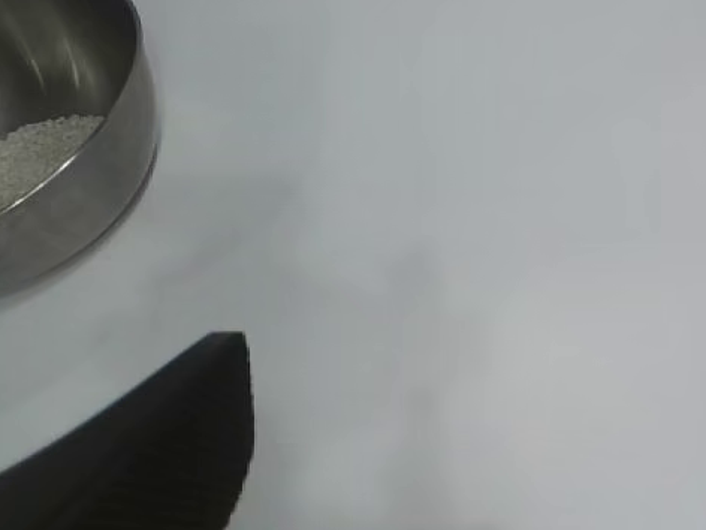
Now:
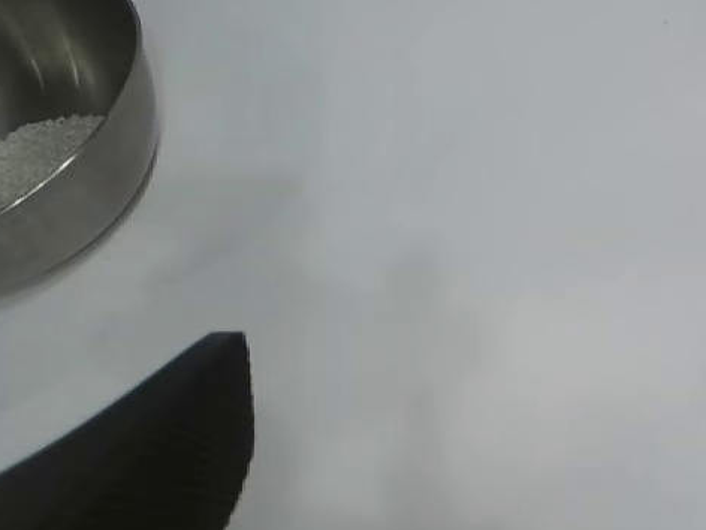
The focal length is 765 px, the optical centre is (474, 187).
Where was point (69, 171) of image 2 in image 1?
[69, 171]
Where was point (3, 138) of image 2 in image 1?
[4, 138]
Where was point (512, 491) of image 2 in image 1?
[511, 491]
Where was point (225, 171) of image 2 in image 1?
[225, 171]
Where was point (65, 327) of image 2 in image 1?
[65, 327]
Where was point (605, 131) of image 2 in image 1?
[604, 131]
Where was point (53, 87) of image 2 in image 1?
[53, 88]
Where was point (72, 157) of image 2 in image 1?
[72, 158]
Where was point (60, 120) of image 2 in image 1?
[60, 120]
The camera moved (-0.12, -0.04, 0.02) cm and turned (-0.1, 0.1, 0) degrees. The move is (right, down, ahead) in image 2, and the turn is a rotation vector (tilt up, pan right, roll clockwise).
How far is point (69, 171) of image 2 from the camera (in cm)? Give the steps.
Same point in image 1: (69, 171)
Lens distortion: small
Without the rotation = (69, 171) rotated by (0.1, -0.1, 0) degrees = (67, 170)
Disparity in x = 67 - 69 = -2 px, too small to triangulate
Depth by eye ≈ 35.5 cm
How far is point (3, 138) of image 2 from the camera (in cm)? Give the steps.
Same point in image 1: (4, 138)
Lens distortion: small
Without the rotation = (4, 138) rotated by (0.1, -0.1, 0) degrees = (2, 137)
Disparity in x = 2 - 3 = -1 px, too small to triangulate
Depth by eye ≈ 46.7 cm
